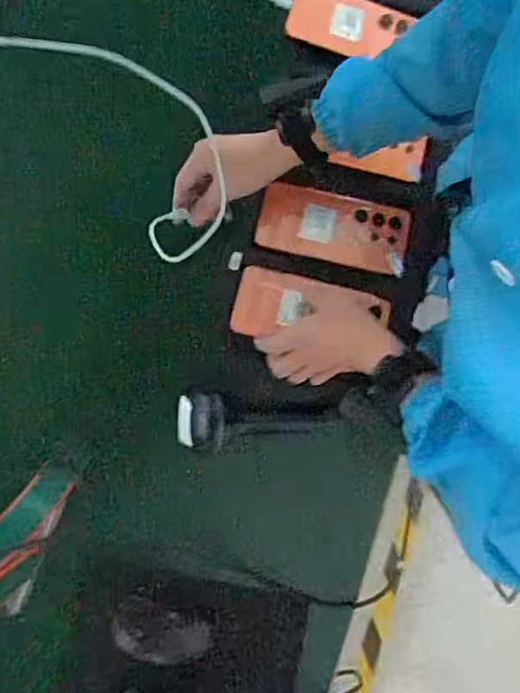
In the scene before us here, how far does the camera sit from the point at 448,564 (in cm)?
148.3

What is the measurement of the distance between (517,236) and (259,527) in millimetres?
437

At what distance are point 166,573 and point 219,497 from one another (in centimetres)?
9.6

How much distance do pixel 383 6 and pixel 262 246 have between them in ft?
1.072

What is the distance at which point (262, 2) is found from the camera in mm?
619

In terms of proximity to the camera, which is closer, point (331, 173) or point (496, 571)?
point (496, 571)

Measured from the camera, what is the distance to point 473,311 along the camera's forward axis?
43.2 centimetres

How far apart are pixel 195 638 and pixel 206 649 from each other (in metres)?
0.015

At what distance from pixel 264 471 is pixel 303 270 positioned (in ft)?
0.741

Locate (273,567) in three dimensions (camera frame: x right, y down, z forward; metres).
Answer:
(0.017, 0.239, 0.688)

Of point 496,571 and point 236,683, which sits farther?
point 236,683

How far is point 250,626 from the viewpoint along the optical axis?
681mm

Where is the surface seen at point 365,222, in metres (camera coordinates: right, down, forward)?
(0.120, -0.142, 0.644)

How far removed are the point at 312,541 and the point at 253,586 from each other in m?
0.080

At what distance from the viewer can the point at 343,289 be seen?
64.2 cm

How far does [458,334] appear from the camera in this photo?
0.454 m

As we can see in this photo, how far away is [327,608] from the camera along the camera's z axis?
690 mm

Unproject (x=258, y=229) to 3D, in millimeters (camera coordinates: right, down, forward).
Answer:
(-1, -133, 640)

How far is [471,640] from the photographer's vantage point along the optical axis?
4.900 ft

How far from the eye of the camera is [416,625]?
147.7 cm
